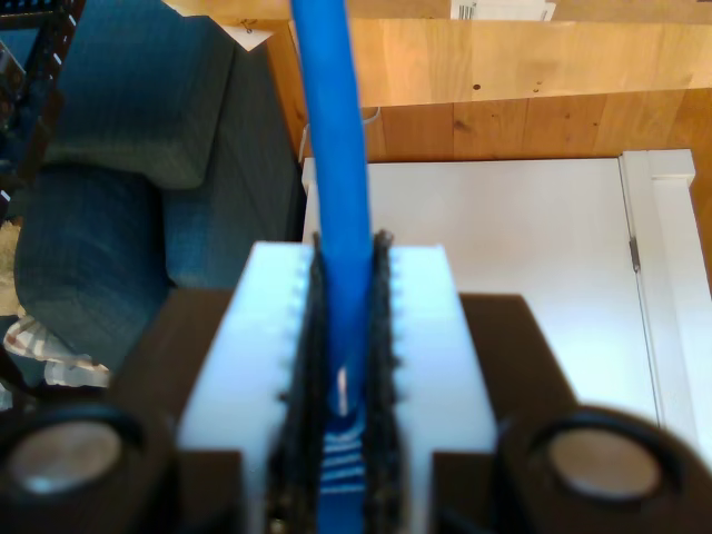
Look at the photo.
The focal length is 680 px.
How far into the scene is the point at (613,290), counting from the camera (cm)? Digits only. 181.1
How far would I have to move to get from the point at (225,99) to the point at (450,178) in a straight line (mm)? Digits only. 924
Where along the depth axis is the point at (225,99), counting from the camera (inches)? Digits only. 51.0
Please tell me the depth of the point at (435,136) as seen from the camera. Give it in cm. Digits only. 204.7
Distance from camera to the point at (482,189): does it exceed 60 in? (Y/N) Y
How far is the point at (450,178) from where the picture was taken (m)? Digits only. 2.055
